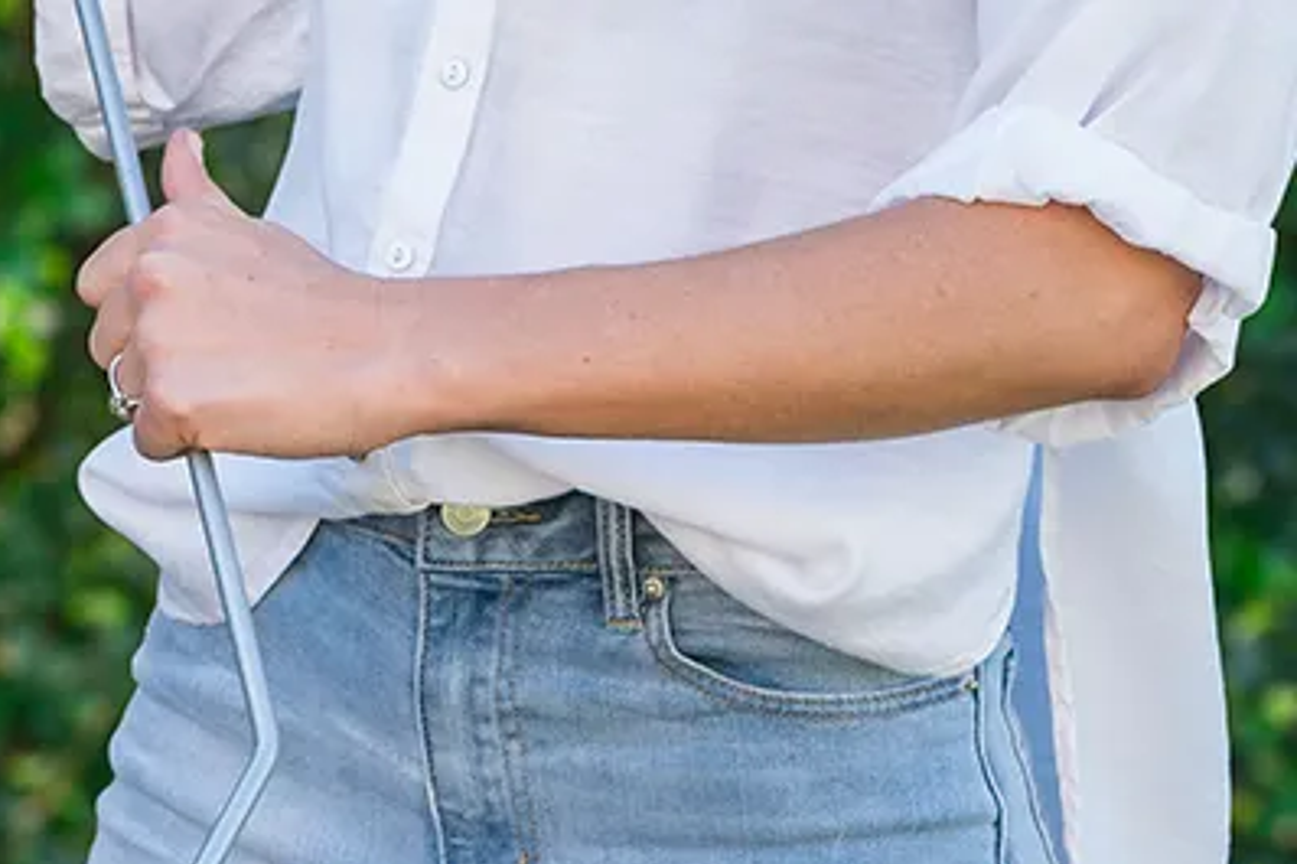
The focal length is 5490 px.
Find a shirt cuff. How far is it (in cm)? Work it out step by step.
Pixel: (1135, 216)
Edges: (972, 122), (1233, 357)
Apparent size = sqrt((1233 - 972)**2 + (357 - 122)**2) = 351 px
True size ~ 12.0 cm
Depth = focal length * true size / apparent size = 5490 * 12.0 / 351 = 187.7 cm
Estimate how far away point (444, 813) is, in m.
2.114
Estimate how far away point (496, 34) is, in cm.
207.5
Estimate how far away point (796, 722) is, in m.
2.083
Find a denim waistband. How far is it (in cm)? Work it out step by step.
Pixel: (539, 542)
Edges: (347, 520), (685, 562)
Apparent size = sqrt((685 - 347)**2 + (562 - 520)**2) = 341 px
True size ~ 13.0 cm
Depth = focal length * true size / apparent size = 5490 * 13.0 / 341 = 209.3 cm
